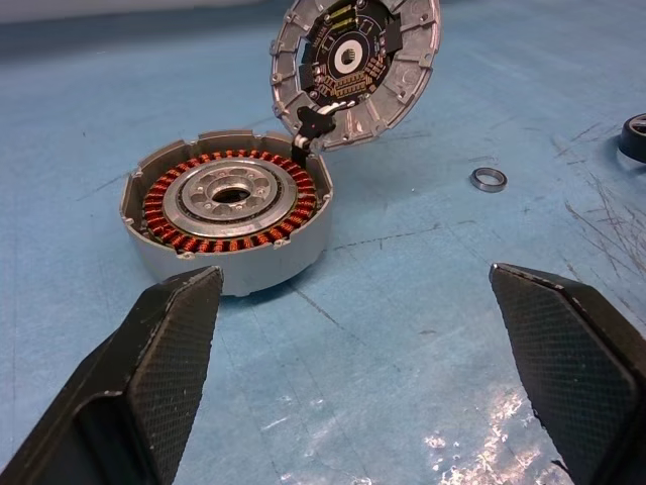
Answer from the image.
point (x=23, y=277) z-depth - 7.3 in.
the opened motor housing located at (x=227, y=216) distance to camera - 6.7 in.
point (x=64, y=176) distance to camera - 9.5 in.
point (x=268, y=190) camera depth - 7.3 in.
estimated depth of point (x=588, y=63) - 15.0 in.
